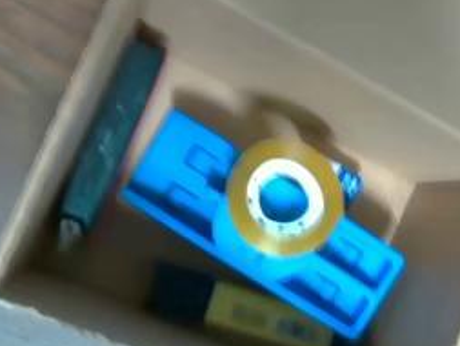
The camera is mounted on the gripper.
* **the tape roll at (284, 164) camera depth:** 274 mm
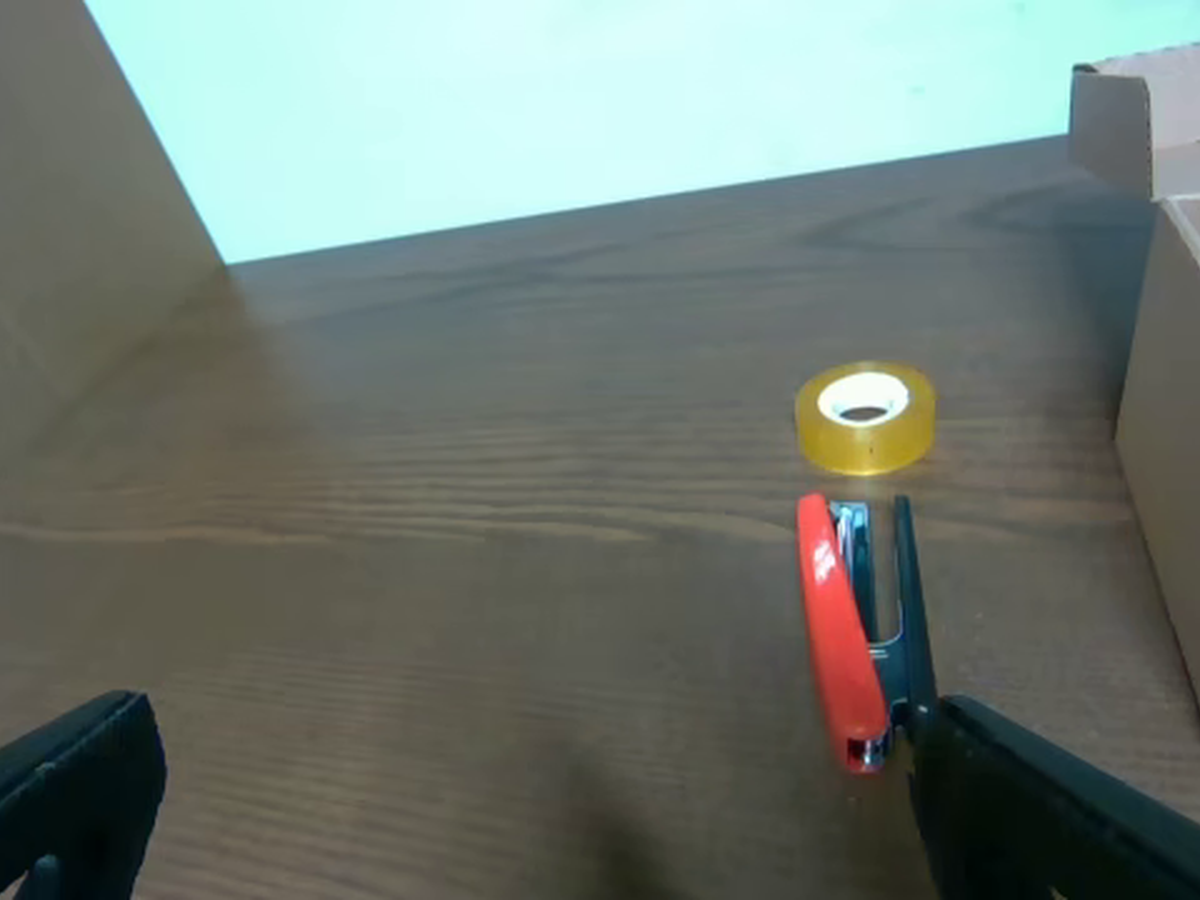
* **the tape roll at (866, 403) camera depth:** 342 mm
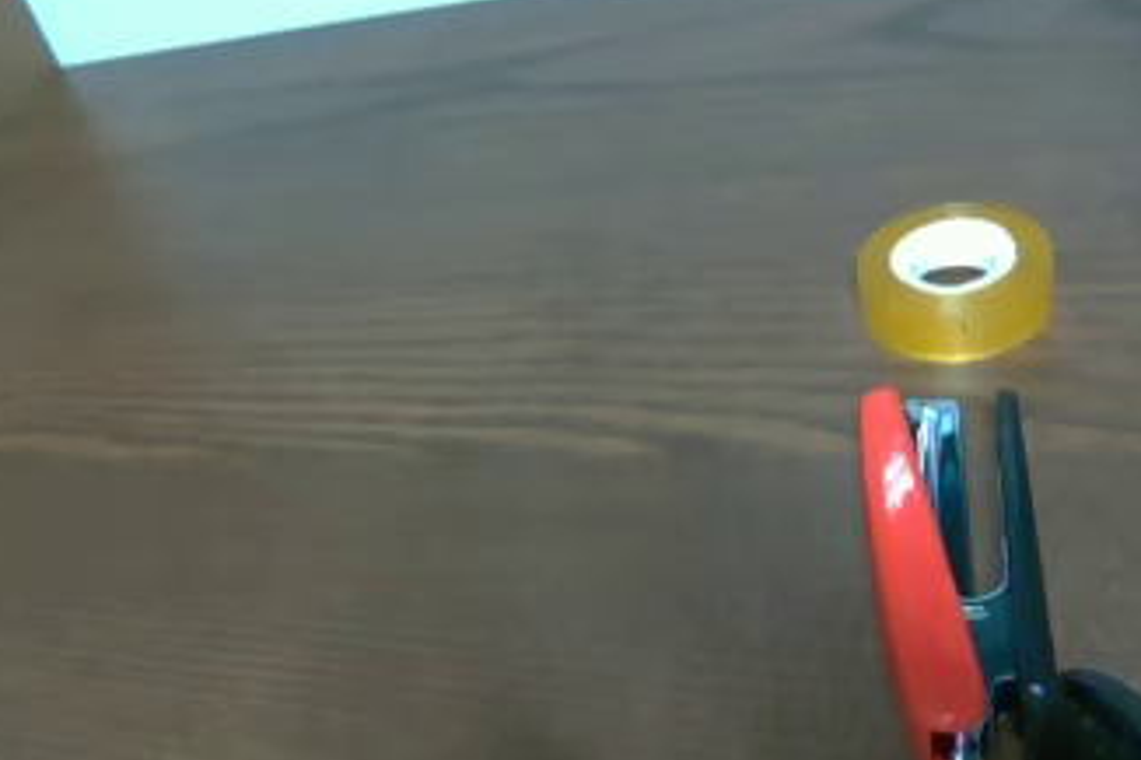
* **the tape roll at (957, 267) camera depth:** 343 mm
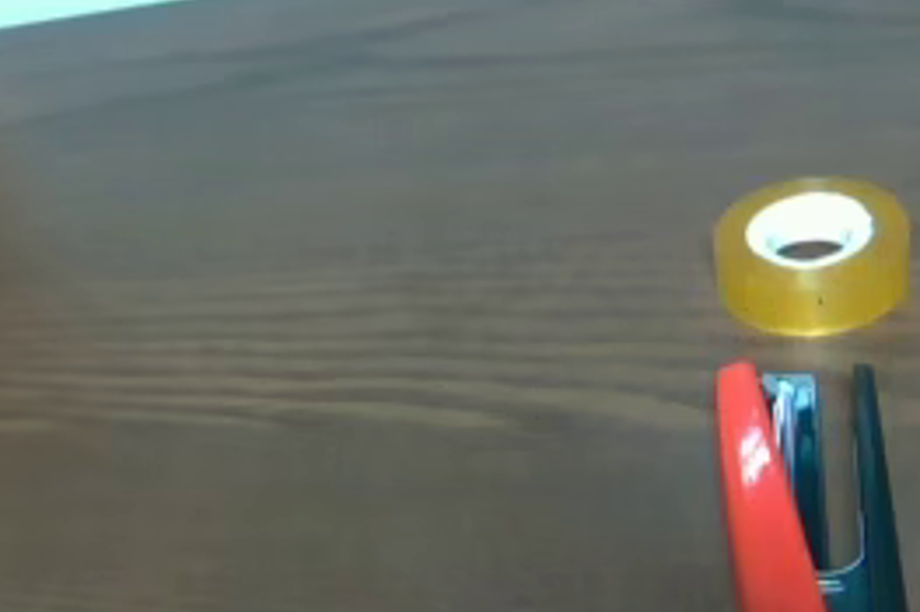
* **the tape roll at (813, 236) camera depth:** 342 mm
